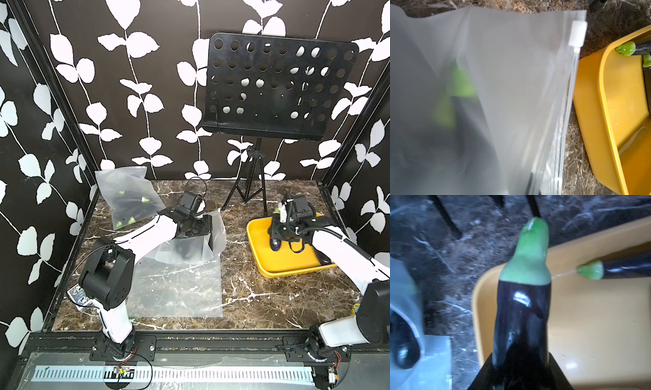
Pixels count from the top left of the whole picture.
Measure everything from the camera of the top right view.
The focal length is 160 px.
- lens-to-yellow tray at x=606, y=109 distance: 8.4 inches.
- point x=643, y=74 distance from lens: 15.7 inches.
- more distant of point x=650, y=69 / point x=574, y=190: Point x=650, y=69.
